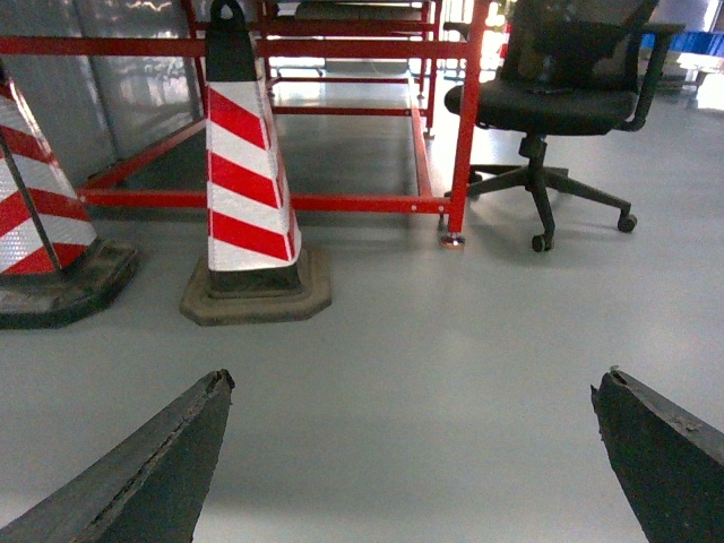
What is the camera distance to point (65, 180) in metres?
1.115

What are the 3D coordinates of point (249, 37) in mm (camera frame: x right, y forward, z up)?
(-245, 921, 500)

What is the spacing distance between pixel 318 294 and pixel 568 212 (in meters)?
1.046

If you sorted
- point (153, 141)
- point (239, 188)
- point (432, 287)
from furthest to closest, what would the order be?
point (153, 141), point (432, 287), point (239, 188)

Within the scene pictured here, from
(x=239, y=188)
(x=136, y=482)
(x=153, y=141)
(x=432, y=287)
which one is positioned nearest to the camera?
(x=136, y=482)

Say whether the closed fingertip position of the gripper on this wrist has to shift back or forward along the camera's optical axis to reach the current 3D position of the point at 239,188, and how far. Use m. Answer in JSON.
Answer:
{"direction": "forward", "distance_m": 0.912}

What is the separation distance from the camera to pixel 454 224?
1.386 metres

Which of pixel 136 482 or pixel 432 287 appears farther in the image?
pixel 432 287

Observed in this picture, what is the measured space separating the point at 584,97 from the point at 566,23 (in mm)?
379

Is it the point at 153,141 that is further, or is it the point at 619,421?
the point at 153,141

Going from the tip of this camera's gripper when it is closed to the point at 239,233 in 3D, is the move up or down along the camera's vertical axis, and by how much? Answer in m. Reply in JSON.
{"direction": "up", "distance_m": 0.136}

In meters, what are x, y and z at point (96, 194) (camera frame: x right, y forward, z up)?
(-0.848, 1.404, 0.275)

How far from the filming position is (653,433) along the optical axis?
0.079m

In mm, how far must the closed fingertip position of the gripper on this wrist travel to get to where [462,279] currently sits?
1178

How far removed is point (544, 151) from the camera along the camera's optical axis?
5.039 feet

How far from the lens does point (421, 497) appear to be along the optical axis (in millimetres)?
715

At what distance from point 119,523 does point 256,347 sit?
967mm

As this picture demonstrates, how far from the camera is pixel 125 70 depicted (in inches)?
73.26

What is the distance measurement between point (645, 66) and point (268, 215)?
1.282m

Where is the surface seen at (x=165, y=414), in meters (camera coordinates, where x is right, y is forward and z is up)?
(-0.038, 0.085, -0.025)

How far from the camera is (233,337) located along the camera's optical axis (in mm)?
1036

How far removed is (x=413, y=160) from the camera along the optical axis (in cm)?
219.5

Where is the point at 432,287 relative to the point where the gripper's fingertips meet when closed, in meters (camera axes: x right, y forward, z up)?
(0.160, 1.116, 0.007)

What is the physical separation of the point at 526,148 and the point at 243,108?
923mm

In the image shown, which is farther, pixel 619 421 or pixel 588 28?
pixel 588 28

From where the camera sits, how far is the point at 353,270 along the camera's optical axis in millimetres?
1294

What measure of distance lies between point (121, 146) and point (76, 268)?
0.949 m
